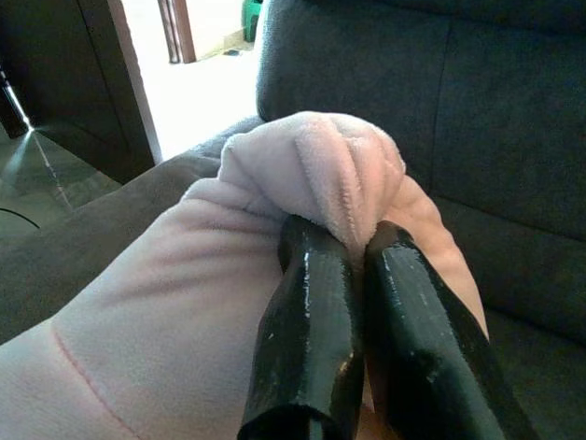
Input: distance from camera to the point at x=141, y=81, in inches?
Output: 39.2
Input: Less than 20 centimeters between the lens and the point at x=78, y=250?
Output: nope
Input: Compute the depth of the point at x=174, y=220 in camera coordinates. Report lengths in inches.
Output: 4.6
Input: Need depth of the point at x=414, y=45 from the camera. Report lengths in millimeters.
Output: 434
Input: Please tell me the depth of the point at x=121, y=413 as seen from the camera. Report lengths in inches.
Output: 3.4
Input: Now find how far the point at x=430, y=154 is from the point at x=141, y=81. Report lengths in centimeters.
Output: 84.0
